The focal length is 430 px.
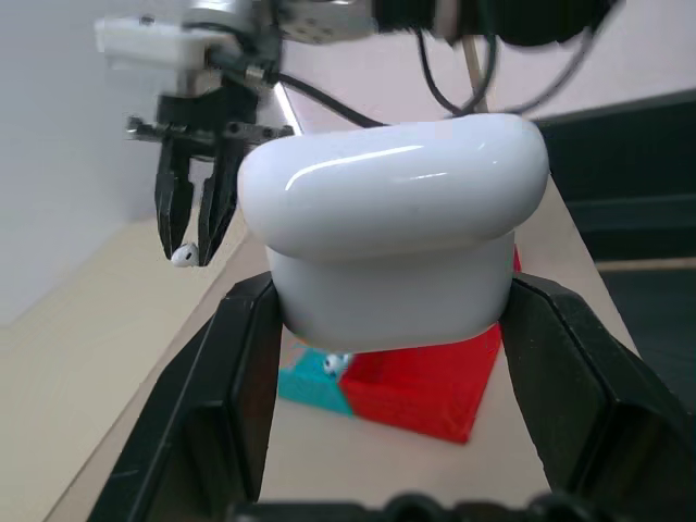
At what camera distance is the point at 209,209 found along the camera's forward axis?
0.228m

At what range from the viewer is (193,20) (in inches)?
9.05

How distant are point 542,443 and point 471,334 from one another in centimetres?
2.4

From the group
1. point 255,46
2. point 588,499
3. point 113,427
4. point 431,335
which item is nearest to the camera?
point 588,499

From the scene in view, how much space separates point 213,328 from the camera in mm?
72

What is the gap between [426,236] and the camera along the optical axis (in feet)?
0.236

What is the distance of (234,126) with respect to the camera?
24.6cm

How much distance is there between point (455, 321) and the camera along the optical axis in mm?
89

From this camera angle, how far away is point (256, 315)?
0.076 metres

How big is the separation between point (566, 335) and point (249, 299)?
5.5cm

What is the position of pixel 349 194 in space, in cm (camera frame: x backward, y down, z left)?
(-6.8, -1.1, 0.0)

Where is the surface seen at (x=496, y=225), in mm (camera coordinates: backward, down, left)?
(-71, -6, -25)

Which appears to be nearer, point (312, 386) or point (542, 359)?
point (542, 359)

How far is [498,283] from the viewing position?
0.276 ft

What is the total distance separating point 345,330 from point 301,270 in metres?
0.017

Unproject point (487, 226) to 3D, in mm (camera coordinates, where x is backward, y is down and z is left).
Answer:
(-71, -6, -23)

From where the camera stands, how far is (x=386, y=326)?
3.52 inches

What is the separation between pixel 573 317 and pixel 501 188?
0.082ft

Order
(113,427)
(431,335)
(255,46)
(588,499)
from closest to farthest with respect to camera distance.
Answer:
(588,499) → (431,335) → (255,46) → (113,427)

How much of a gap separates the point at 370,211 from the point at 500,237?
0.025m

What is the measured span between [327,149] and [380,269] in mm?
25

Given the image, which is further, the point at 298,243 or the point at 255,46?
the point at 255,46

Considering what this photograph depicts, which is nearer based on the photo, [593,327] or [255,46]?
[593,327]
